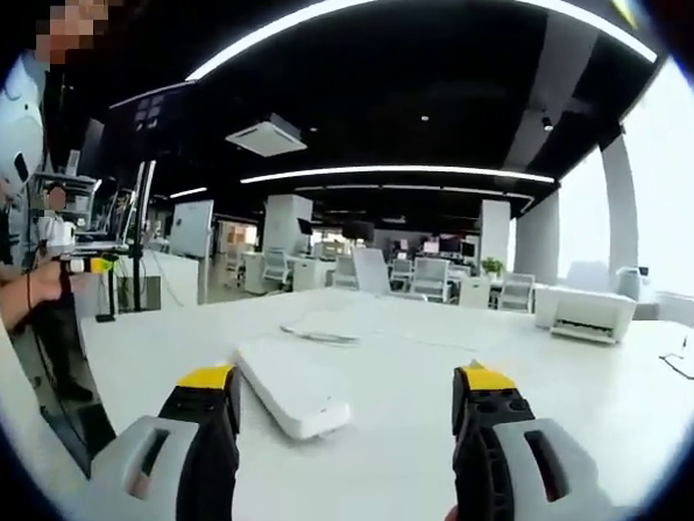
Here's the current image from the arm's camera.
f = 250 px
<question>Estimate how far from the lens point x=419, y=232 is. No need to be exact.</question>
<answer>538 cm.</answer>
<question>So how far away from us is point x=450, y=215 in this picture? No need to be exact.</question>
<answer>Close to 549 cm.</answer>
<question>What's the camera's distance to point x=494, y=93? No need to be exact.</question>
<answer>Point x=494, y=93 sits about 178 cm away.</answer>
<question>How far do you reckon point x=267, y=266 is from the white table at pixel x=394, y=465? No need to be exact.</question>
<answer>Close to 425 cm.</answer>
